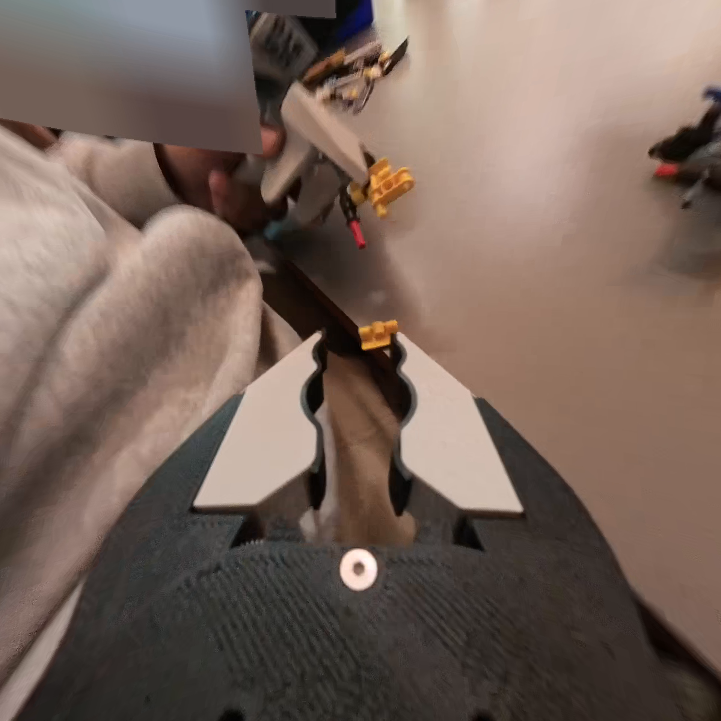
pixel (533, 59) observed depth (inches)	11.6
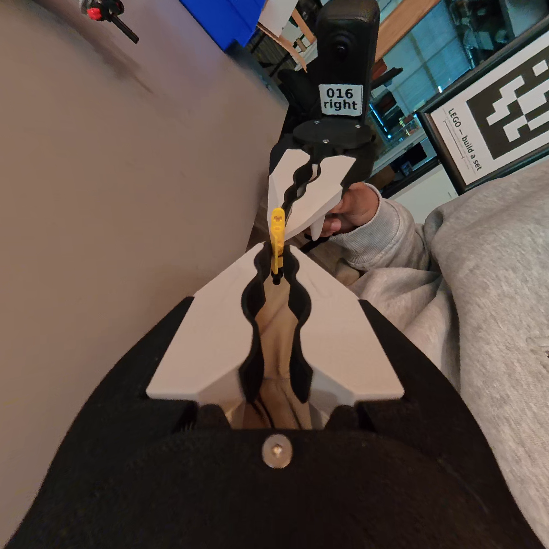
pixel (443, 132) observed depth (inches)	24.1
